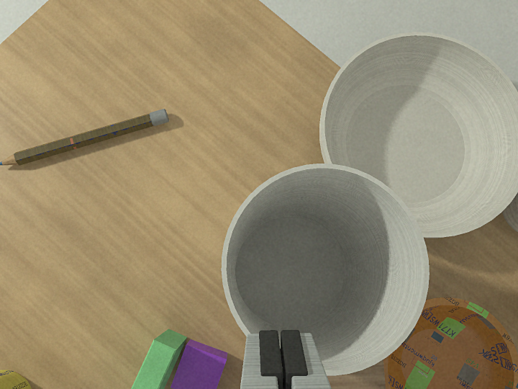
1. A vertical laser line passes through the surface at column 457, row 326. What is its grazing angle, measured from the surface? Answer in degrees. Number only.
50
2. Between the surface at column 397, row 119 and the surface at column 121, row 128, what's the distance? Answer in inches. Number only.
8.5
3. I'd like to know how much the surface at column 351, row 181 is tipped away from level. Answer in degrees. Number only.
89
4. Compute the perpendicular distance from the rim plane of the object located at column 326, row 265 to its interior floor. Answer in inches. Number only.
5.5
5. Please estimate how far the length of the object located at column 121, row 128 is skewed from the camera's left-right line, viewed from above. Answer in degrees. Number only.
18
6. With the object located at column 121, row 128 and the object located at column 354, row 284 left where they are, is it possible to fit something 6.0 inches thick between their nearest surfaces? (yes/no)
no
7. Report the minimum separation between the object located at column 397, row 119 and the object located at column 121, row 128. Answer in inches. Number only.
4.6
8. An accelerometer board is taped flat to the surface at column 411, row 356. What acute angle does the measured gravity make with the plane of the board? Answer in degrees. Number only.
90
